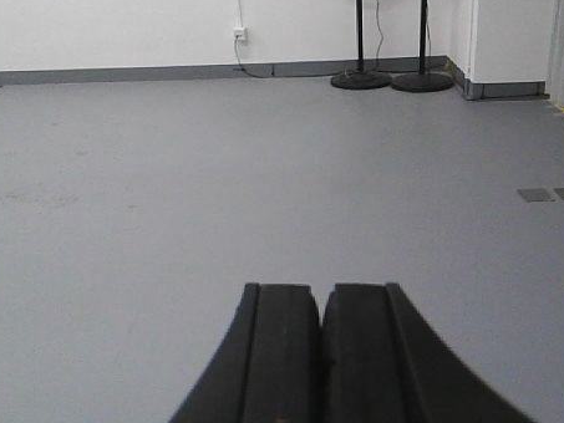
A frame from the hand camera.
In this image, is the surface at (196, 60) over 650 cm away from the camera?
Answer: no
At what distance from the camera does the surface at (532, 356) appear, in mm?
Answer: 1472 mm
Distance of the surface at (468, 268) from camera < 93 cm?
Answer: no
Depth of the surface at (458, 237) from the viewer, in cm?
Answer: 199.6 cm
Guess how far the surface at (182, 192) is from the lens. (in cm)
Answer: 247.1 cm
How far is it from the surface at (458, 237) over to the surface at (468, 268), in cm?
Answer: 19.0 cm
